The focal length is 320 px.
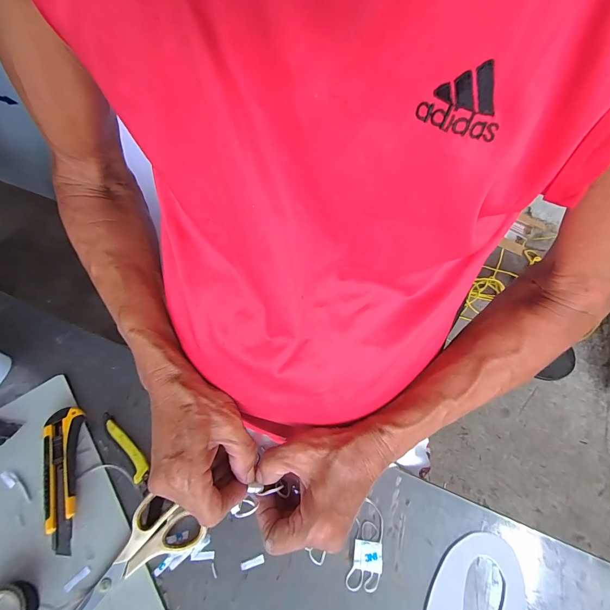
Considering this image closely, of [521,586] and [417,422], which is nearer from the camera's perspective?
[417,422]

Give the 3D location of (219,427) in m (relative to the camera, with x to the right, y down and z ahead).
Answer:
(-0.069, 0.099, 0.262)

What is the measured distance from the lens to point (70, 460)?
0.40m

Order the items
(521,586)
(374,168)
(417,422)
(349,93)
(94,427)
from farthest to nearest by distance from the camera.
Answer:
1. (94,427)
2. (521,586)
3. (417,422)
4. (374,168)
5. (349,93)

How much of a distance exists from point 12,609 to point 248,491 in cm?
30.0

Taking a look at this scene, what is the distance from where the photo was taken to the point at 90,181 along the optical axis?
1.002 ft

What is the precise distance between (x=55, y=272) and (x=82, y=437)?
1413mm

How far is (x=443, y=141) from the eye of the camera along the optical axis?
14.0 centimetres

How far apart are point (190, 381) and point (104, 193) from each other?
0.21m

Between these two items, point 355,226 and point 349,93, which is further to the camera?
point 355,226

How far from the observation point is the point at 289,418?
0.910 ft

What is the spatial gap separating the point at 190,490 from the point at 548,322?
31.7 centimetres

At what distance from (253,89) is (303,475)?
26.3 centimetres

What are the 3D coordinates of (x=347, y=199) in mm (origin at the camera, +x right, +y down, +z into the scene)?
(23, -57, 174)

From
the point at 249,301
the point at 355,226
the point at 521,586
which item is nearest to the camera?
the point at 355,226

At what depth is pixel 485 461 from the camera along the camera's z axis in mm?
1112

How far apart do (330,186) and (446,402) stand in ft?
0.68

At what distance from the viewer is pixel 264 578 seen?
0.35m

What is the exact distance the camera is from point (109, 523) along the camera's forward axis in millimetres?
372

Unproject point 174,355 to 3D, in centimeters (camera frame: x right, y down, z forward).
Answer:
(-11.4, 4.4, 28.2)

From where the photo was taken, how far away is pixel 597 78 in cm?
11.8

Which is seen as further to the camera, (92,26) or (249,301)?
(249,301)

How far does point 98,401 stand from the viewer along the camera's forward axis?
1.466 ft
